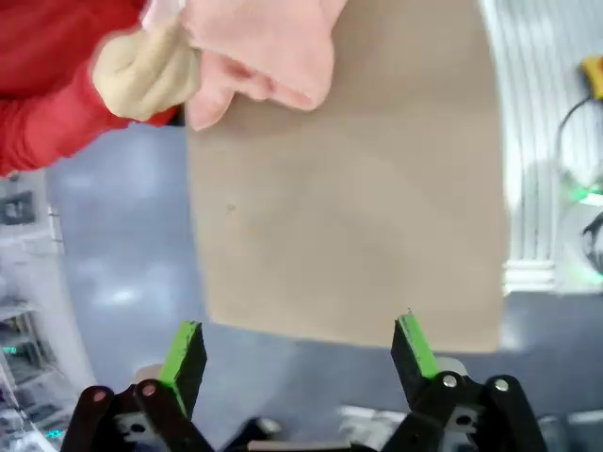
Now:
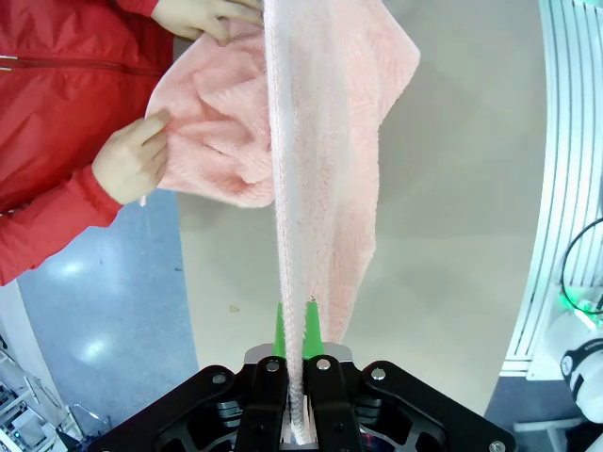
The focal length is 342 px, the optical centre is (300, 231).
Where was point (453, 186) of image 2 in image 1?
[404, 53]
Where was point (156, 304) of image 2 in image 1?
[194, 300]
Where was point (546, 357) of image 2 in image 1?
[571, 261]
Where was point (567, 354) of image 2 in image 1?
[585, 233]
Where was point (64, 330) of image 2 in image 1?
[107, 337]
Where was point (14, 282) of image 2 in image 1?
[61, 294]
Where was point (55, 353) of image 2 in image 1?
[97, 363]
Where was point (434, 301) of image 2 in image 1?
[411, 163]
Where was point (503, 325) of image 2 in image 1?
[491, 183]
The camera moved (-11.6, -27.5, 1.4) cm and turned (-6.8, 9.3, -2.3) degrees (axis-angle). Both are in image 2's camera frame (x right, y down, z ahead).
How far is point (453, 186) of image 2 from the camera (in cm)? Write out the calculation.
In image 1: (404, 53)
Lens distortion: too large to triangulate
Depth ~ 45.4 cm
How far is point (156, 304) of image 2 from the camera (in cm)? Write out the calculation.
In image 1: (194, 300)
Lens distortion: too large to triangulate
Depth ~ 186.0 cm
